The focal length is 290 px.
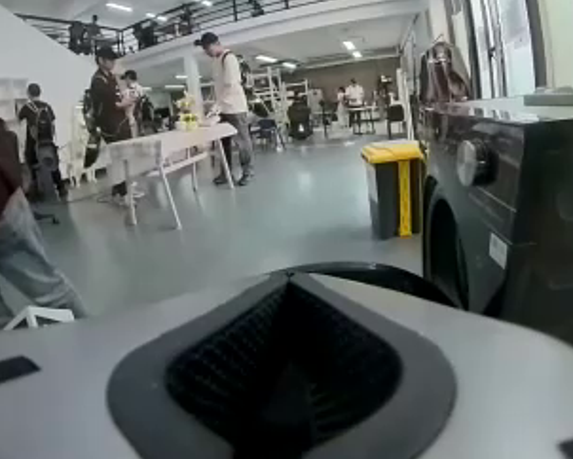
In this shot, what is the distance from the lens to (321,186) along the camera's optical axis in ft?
9.699

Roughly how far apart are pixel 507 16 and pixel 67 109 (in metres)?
6.691

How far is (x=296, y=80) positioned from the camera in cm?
580.7

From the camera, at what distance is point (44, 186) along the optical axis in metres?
3.561

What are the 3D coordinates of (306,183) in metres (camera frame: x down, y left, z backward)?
(-0.503, -0.221, -3.135)

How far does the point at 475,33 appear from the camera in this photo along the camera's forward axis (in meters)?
2.467

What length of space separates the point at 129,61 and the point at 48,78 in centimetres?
225.5

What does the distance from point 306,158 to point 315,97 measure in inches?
87.61

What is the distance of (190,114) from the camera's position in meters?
2.486

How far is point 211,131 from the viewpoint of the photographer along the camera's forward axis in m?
2.622

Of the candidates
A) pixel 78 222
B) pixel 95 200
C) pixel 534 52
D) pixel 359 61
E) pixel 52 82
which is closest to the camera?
pixel 534 52

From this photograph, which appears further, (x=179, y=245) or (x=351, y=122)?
(x=351, y=122)

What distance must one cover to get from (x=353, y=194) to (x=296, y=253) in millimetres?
1078

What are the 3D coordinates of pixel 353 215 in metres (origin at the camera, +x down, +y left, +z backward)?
(-0.097, -0.521, -2.217)

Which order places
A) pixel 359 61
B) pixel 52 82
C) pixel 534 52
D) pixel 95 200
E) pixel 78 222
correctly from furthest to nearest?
pixel 359 61 → pixel 52 82 → pixel 95 200 → pixel 78 222 → pixel 534 52

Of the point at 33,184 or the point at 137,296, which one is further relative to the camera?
the point at 33,184

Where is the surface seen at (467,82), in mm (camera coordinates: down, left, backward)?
(-1719, -2348, -2907)

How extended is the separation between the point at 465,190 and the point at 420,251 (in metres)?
1.313

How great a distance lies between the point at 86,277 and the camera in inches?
66.99

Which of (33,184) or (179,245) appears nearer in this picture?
(179,245)

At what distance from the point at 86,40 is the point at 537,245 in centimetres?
825.0

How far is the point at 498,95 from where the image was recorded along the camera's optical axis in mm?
2274

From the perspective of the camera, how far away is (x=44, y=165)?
3.462 m
